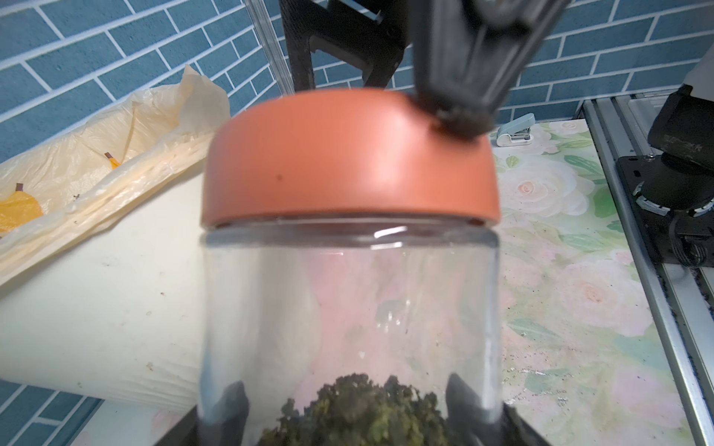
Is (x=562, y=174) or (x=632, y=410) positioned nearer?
(x=632, y=410)

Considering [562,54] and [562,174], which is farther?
[562,54]

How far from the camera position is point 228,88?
59.8cm

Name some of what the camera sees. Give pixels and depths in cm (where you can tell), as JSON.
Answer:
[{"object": "reddish-brown lid", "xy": [348, 161]}, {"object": "jar", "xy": [348, 301]}, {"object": "tea leaves", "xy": [359, 409], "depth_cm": 5.2}]

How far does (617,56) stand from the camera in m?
0.479

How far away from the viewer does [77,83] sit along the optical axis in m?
0.375

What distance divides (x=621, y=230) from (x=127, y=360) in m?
0.549

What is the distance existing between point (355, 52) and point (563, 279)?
37.7cm

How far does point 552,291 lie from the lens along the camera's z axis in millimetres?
322

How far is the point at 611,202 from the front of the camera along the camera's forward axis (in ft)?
1.247

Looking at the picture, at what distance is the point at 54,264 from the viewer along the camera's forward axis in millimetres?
113

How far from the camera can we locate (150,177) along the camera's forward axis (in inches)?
5.28

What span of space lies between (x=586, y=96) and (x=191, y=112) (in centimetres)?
74.3

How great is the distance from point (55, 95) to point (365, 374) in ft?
1.852

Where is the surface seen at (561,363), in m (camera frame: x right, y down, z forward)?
(0.233, 0.128, 0.273)

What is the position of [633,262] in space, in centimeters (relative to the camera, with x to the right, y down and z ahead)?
(36.8, 2.7, 32.2)

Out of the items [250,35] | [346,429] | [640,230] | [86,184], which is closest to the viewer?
[346,429]

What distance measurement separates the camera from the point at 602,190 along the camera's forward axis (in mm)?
396
